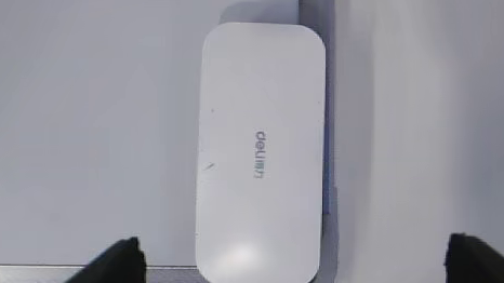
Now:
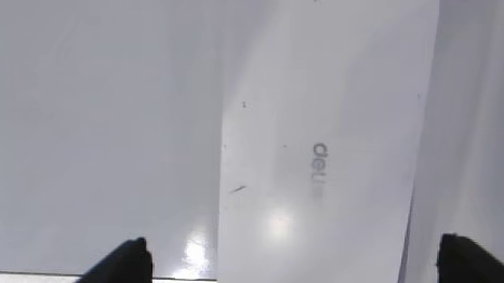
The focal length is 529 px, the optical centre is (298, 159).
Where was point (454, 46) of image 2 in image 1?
[351, 93]
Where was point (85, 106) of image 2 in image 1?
[107, 138]
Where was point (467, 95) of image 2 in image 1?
[365, 124]
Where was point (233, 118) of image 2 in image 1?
[205, 119]
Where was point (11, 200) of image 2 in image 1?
[46, 210]
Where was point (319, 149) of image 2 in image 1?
[260, 135]
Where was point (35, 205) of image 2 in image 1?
[63, 213]
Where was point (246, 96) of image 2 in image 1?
[213, 106]
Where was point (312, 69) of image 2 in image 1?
[253, 87]
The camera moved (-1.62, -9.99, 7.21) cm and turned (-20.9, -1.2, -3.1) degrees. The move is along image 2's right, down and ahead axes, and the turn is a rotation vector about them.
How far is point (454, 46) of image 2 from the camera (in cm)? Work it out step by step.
Match in image 1: (351, 93)
Lens distortion: small
Corrected for the turn = (351, 93) rotated by (20.9, 1.2, 3.1) degrees = (379, -119)
Parallax in y = -119 - 46 = -165 px
Pixels from centre = -119 - 159 = -278 px
Depth = (focal length * move down - pixels from centre * move ahead) / parallax = (529 * (-9.99) - (-278) * 7.21) / (-165) = (-5284.71 - (-2004.38)) / (-165) = -3280.33 / (-165) = 19.9 cm
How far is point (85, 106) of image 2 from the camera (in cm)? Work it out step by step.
Match in image 1: (107, 138)
Lens distortion: small
Corrected for the turn = (107, 138) rotated by (20.9, 1.2, 3.1) degrees = (110, -78)
Parallax in y = -78 - 106 = -184 px
Pixels from centre = -78 - 159 = -237 px
Depth = (focal length * move down - pixels from centre * move ahead) / parallax = (529 * (-9.99) - (-237) * 7.21) / (-184) = (-5284.71 - (-1708.77)) / (-184) = -3575.94 / (-184) = 19.4 cm
